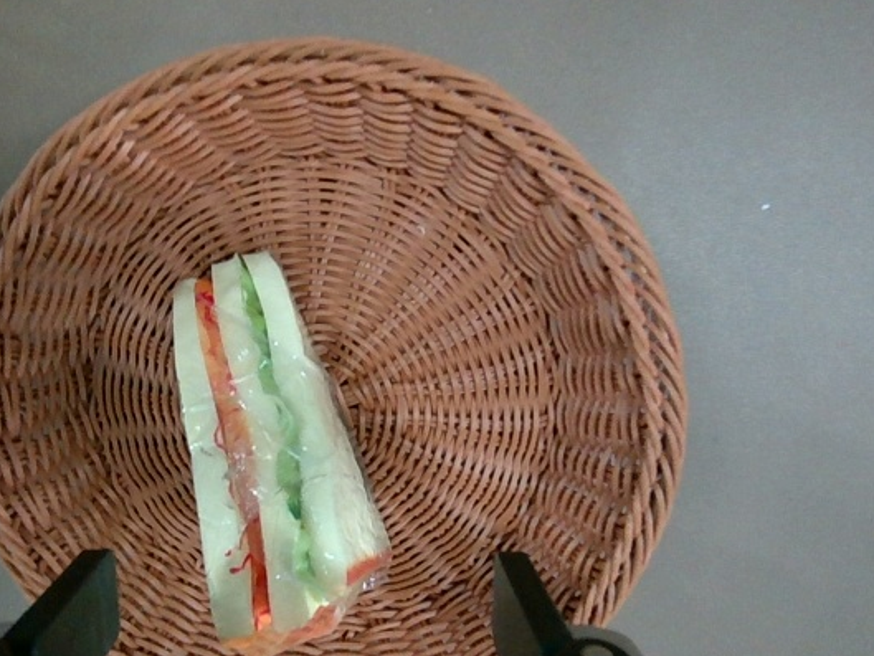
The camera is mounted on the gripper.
Measured against the claw, the basket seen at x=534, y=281 lies right.
The up/down move of the end effector in its own frame that lines it up with the sandwich is 0.014 metres up.
The gripper's remaining advance to be level with the sandwich is 0.057 metres.
For the fingers to line up with the sandwich, the hand should shift 0.017 metres to the left.
In the gripper's forward direction, the gap from the tips to the basket measures 0.122 metres.
